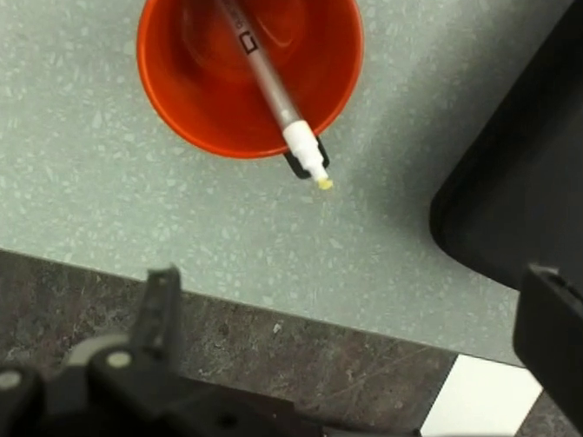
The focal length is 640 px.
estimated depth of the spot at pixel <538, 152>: 32 cm.
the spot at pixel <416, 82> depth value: 35 cm.
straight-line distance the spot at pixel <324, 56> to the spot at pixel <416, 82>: 8 cm.
